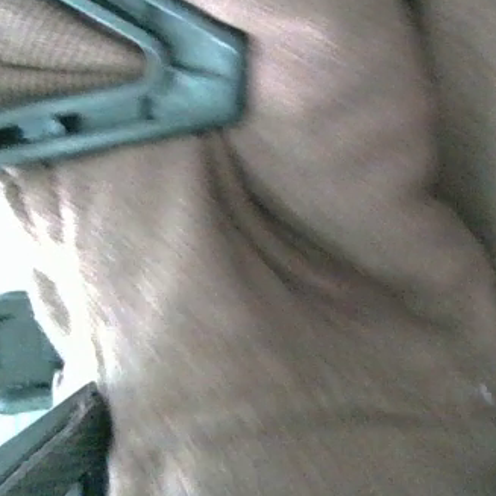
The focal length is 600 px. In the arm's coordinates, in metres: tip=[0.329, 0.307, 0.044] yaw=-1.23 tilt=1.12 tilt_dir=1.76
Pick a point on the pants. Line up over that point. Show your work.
Pants: pixel (325, 284)
Going straight down, the gripper lands at: (327, 412)
Error right in the image ~ -0.005 m
Error up in the image ~ 0.020 m
Image right, in the arm's axes = (cos(yaw), sin(yaw)) = (cos(-1.23), sin(-1.23)) = (0.334, -0.942)
Image up, in the arm's axes = (-sin(yaw), cos(yaw)) = (0.942, 0.334)
Move = error right * image right + error up * image up = -0.005 * (0.334, -0.942) + 0.020 * (0.942, 0.334) = (0.017, 0.011) m
Goal = tip + move = (0.329, 0.307) + (0.017, 0.011) = (0.346, 0.318) m
Distance to move = sqrt(0.017**2 + 0.011**2) = 0.02025 m
Already lined up (within 0.02 m)? 0.02025 >= 0.02, so no
